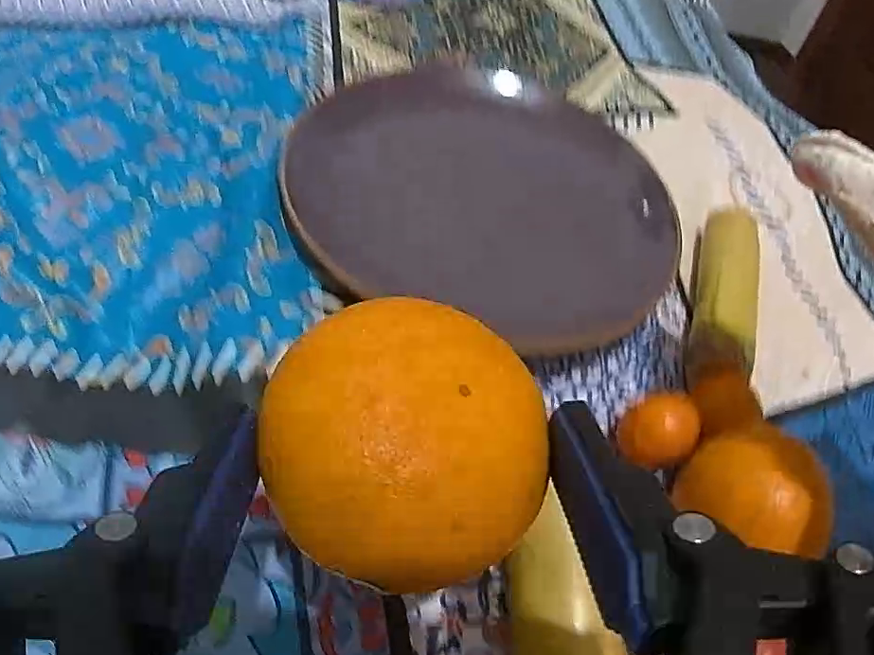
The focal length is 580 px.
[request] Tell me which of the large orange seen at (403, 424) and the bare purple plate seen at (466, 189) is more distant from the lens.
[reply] the bare purple plate
